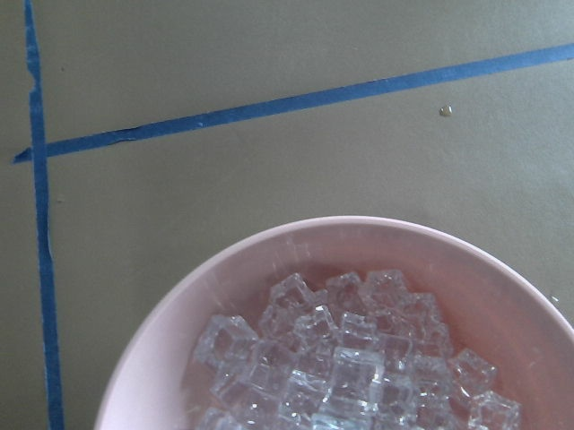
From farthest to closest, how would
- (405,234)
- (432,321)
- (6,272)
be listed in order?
(6,272)
(432,321)
(405,234)

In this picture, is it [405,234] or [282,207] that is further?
[282,207]

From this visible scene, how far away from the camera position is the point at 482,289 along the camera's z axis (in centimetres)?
18.2

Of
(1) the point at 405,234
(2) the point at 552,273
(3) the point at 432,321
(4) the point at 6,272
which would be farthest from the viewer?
(4) the point at 6,272

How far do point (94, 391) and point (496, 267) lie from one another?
0.25m

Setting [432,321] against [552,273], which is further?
[552,273]

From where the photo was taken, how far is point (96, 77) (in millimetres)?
295

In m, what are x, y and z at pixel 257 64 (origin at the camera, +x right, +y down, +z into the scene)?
(-0.021, -0.104, 0.289)

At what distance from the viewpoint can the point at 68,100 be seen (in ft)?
0.96

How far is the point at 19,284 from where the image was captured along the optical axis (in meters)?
0.28

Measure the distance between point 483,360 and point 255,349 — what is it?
0.389 feet

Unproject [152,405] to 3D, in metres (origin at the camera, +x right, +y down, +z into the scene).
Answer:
(-0.063, 0.089, 0.193)

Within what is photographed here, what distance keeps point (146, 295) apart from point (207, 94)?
14.2cm

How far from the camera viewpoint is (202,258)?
0.892 ft

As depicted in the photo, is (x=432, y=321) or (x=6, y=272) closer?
(x=432, y=321)

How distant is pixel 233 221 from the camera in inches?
10.78

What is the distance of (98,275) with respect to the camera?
27.4 cm

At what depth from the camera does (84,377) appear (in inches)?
10.41

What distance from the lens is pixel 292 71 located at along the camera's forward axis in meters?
0.29

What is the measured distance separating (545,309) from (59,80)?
1.066 feet

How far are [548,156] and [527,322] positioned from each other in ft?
0.47

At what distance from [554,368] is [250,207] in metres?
0.18

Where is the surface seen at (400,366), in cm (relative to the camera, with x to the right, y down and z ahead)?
(5.7, 7.8, 21.1)
